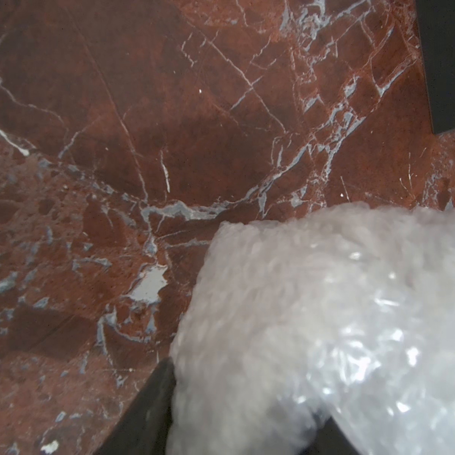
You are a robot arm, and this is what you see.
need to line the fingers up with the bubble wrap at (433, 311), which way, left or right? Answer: right
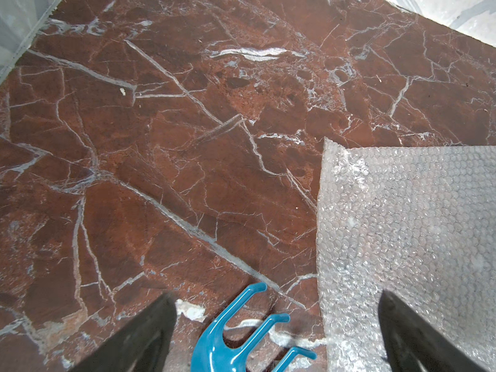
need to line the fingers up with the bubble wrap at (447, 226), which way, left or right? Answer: right
